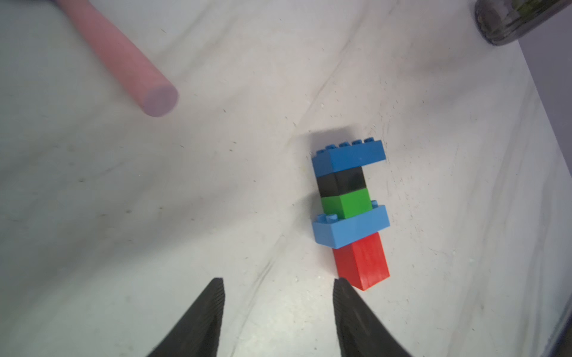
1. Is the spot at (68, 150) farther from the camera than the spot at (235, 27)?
No
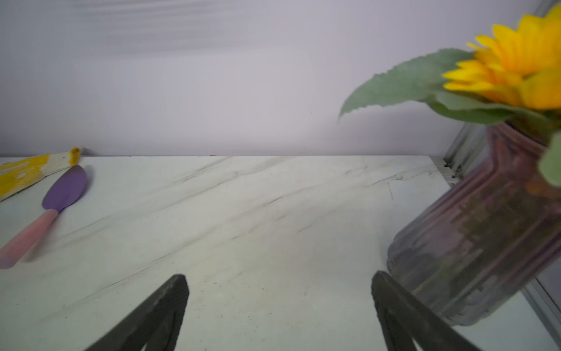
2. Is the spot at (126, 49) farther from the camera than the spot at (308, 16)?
Yes
